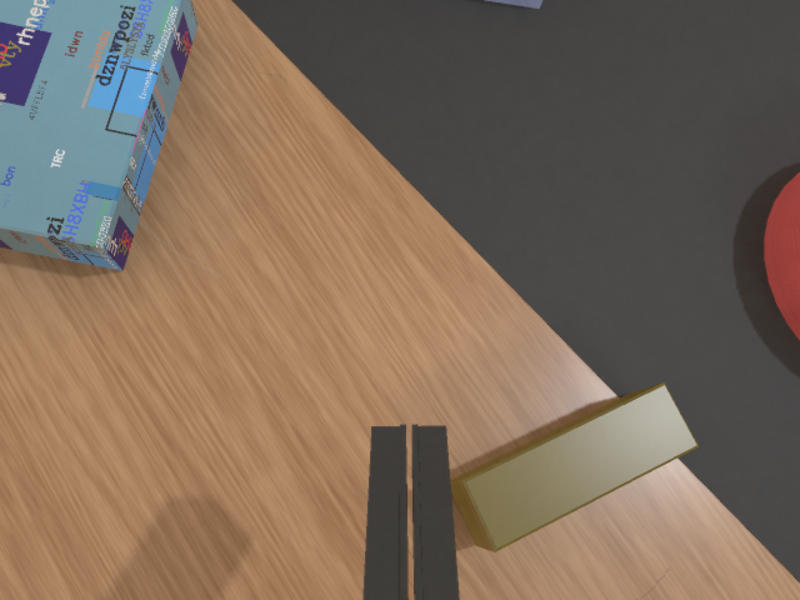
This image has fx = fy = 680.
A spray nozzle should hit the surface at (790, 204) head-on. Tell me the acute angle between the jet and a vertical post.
90°
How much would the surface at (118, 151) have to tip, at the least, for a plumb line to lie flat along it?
90°
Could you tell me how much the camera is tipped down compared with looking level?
73°
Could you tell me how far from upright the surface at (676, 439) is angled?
90°
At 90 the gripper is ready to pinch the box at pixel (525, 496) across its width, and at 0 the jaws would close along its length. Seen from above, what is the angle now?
24°
